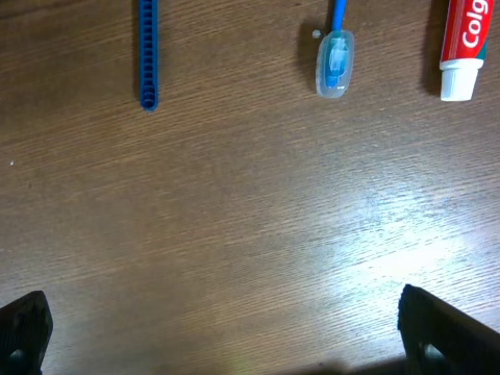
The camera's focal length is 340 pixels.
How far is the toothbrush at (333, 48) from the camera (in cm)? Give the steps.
Actual size ~ 1.9 cm
Opposite edges: (320, 47), (353, 50)
Apparent size = sqrt((353 - 320)**2 + (50 - 47)**2) = 33 px
Distance from the camera = focal length * actual size / apparent size = 340 * 1.9 / 33 = 19.6 cm
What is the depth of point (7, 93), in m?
0.224
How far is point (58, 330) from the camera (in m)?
0.260
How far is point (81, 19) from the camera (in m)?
0.215
